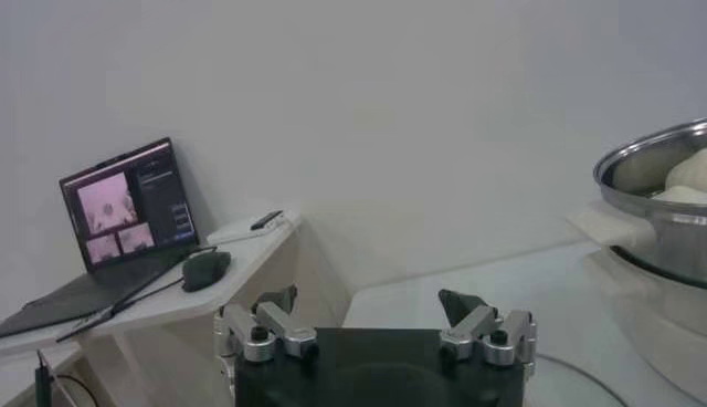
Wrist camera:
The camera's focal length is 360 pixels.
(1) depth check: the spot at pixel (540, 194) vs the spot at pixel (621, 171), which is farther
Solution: the spot at pixel (540, 194)
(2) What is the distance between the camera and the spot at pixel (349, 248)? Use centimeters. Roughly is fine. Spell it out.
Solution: eighty centimetres
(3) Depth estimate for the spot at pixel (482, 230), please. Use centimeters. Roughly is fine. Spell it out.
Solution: seventy-three centimetres
